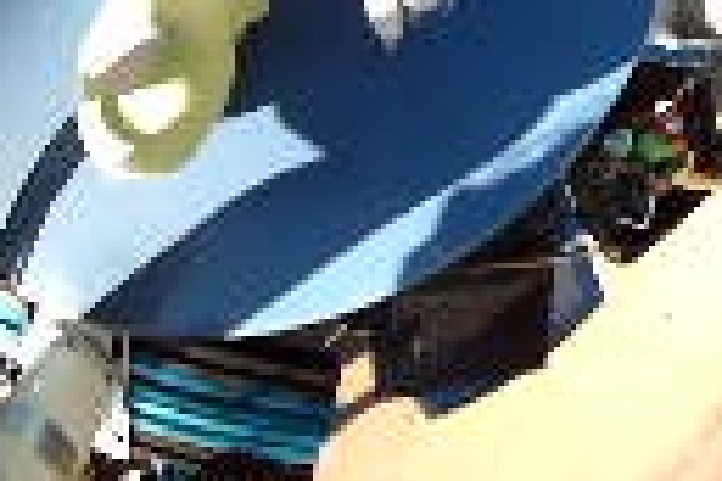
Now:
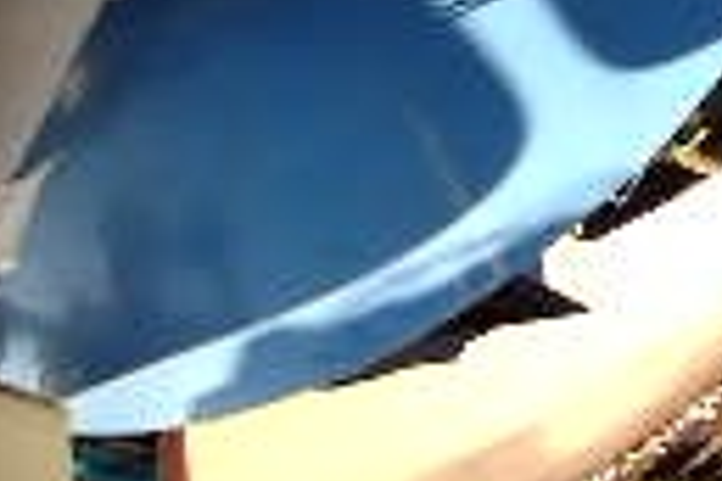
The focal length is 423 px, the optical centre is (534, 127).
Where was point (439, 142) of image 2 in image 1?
[525, 86]
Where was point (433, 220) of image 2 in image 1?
[527, 124]
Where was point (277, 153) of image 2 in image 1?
[468, 90]
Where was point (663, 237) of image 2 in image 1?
[698, 281]
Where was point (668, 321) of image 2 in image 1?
out of view
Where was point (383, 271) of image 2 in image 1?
[509, 152]
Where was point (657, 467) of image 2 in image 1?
out of view
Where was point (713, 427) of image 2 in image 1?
out of view
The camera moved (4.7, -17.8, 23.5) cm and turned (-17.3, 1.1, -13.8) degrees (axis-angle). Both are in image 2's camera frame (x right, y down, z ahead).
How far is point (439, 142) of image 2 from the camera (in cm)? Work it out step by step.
Same point in image 1: (525, 86)
Lens distortion: small
Corrected for the turn = (525, 86) rotated by (17.3, -1.1, 13.8) degrees = (543, -52)
Shift in y = -52 - 142 = -194 px
Pixels from centre = -52 - 127 = -179 px
Depth = (focal length × move down - pixels from centre × move ahead) / shift = (423 × (-17.8) - (-179) × 23.5) / (-194) = (-7529.4 - (-4206.5)) / (-194) = -3322.9 / (-194) = 17.1 cm
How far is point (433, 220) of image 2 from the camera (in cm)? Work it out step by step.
Same point in image 1: (527, 124)
Lens distortion: small
Corrected for the turn = (527, 124) rotated by (17.3, -1.1, 13.8) degrees = (535, -10)
Shift in y = -10 - 220 = -230 px
Pixels from centre = -10 - 127 = -137 px
Depth = (focal length × move down - pixels from centre × move ahead) / shift = (423 × (-17.8) - (-137) × 23.5) / (-230) = (-7529.4 - (-3219.5)) / (-230) = -4309.9 / (-230) = 18.7 cm
